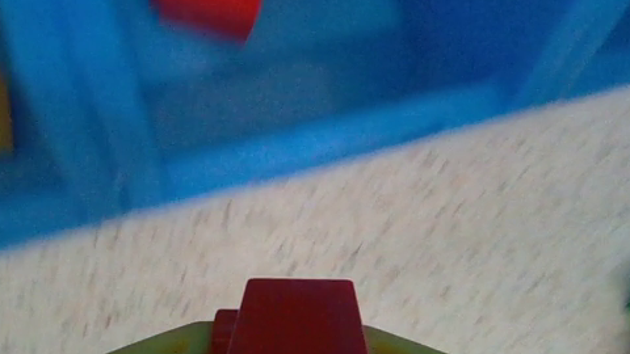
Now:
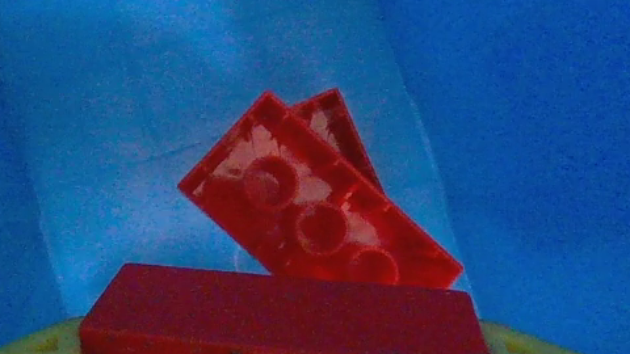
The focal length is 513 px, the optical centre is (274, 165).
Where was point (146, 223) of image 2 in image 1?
out of view
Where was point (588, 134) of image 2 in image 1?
out of view
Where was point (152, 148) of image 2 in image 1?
out of view
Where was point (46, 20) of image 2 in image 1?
out of view
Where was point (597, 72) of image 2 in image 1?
out of view
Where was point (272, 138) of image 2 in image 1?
out of view
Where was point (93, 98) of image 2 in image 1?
out of view
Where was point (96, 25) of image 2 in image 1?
out of view
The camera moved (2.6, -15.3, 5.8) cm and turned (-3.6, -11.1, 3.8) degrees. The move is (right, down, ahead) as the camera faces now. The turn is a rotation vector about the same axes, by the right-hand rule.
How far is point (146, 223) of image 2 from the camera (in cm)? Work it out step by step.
Same point in image 1: out of view, so can't triangulate
Estimated depth ≈ 16.5 cm
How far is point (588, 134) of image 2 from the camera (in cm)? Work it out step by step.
Same point in image 1: out of view, so can't triangulate
Estimated depth ≈ 9.0 cm
